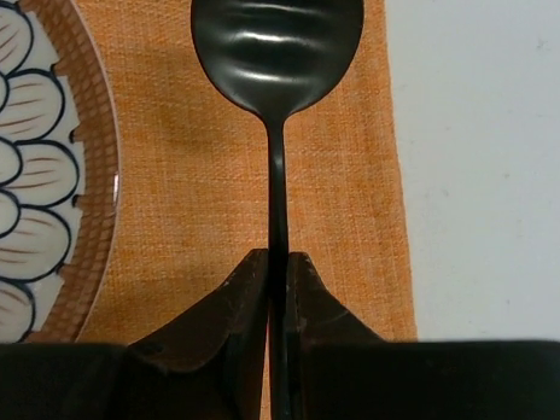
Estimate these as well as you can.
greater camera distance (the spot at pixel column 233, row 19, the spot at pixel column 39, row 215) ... the spot at pixel column 39, row 215
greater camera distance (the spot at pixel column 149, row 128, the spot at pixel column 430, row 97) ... the spot at pixel column 430, row 97
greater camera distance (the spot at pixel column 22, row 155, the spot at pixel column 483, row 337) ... the spot at pixel column 483, row 337
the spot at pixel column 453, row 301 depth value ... 24.6 cm
